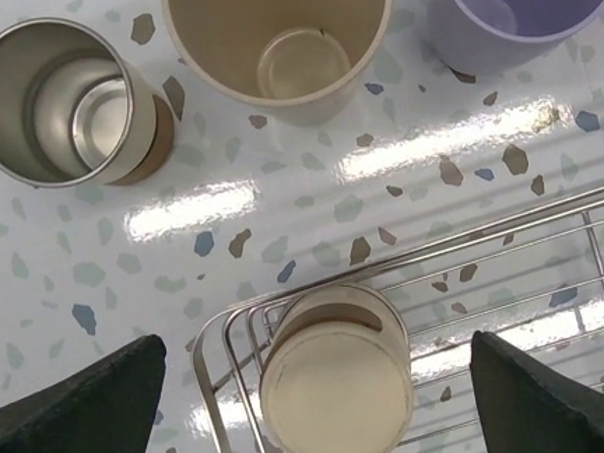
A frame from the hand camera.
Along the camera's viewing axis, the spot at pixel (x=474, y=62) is 28.2 cm out.
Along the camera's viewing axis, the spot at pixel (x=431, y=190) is 32.8 cm out.
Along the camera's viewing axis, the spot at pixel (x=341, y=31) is 31.6 cm out.
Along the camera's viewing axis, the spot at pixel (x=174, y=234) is 34.3 cm out.
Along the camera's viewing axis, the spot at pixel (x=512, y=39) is 22.1 cm out.
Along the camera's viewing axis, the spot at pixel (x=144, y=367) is 13.3 cm out.
